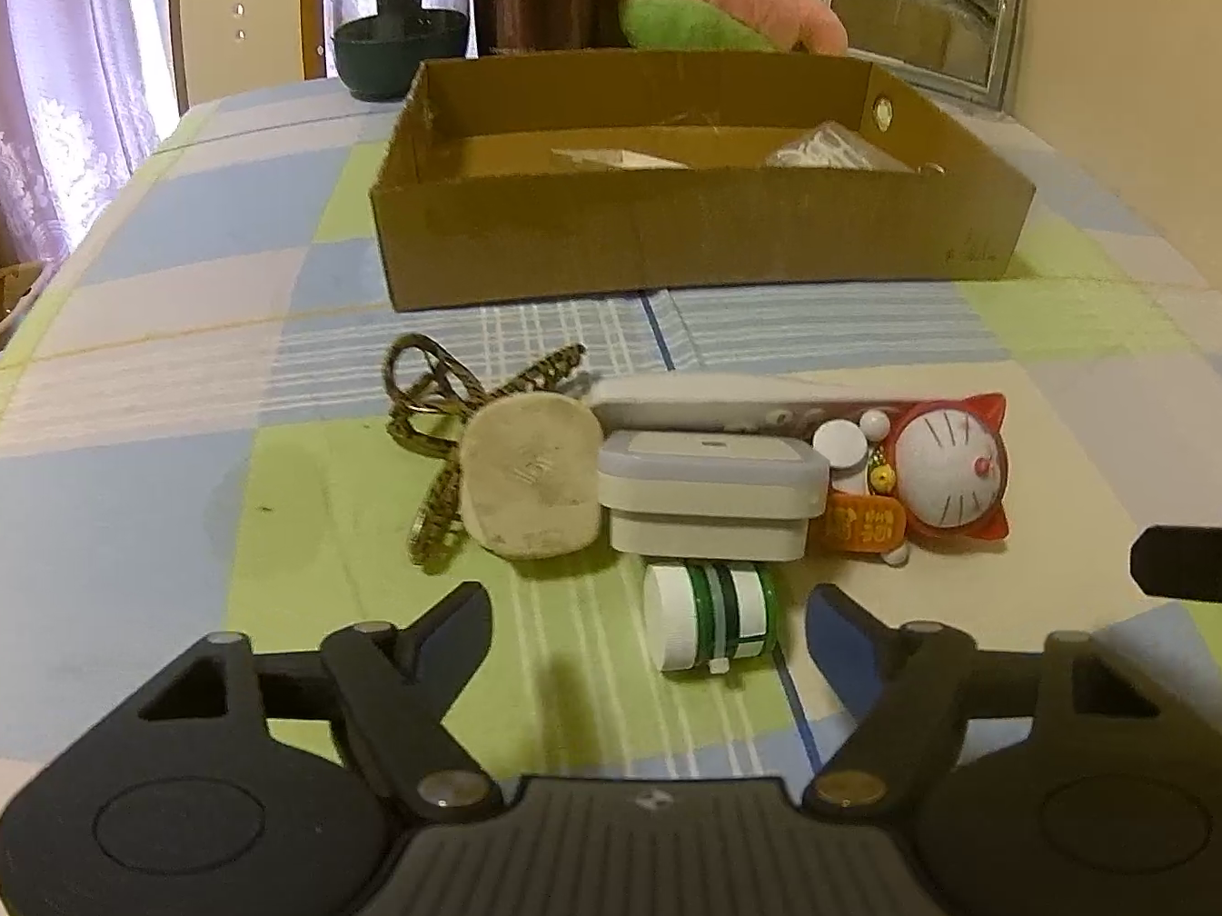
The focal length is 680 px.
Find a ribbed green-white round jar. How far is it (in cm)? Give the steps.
Location: (713, 618)
Edge pixels: (709, 562), (712, 676)
Span in pixels = sqrt((712 - 709)^2 + (676 - 562)^2) = 114 px
Actual span: about 3.2 cm
Depth = focal length * actual span / span in pixels = 680 * 3.2 / 114 = 19.1 cm
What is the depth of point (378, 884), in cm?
4.5
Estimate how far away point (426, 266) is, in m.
0.29
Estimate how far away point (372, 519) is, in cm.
22.0
